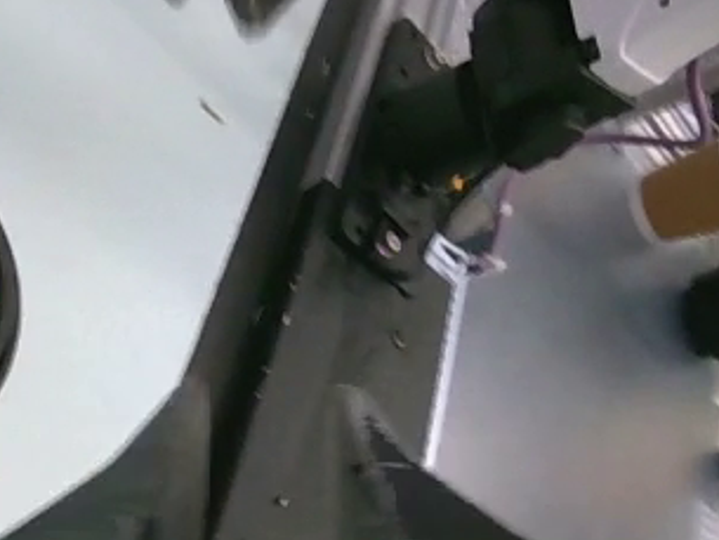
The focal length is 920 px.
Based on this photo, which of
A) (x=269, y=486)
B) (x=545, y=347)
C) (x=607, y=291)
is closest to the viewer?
(x=269, y=486)

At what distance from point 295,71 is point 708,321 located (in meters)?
0.516

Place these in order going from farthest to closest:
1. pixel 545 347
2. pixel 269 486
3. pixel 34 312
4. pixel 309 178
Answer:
pixel 545 347, pixel 309 178, pixel 269 486, pixel 34 312

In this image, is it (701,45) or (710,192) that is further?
(710,192)

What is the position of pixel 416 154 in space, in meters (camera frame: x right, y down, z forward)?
(0.032, -0.068, 0.550)

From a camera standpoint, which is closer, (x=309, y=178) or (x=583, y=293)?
(x=309, y=178)

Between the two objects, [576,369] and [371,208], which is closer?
[371,208]

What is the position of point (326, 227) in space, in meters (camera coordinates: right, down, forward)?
(-0.019, -0.023, 0.504)

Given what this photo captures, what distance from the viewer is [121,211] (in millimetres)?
404

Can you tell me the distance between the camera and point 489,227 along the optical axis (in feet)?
2.081

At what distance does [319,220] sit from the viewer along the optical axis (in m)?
0.503

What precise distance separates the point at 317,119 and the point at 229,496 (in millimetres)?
240

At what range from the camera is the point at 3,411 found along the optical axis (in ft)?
1.087

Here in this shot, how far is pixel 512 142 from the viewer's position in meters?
0.508

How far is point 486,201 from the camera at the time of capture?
648 millimetres

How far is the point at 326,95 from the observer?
1.832ft

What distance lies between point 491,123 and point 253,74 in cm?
13.2

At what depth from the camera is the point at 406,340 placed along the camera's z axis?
0.528 m

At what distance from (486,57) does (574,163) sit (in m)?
0.310

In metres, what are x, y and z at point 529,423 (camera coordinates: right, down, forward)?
(0.110, 0.101, 0.612)

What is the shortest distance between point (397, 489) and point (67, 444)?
27.8 centimetres

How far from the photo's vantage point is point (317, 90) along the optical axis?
553mm

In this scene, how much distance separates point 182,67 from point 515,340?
29.6 cm
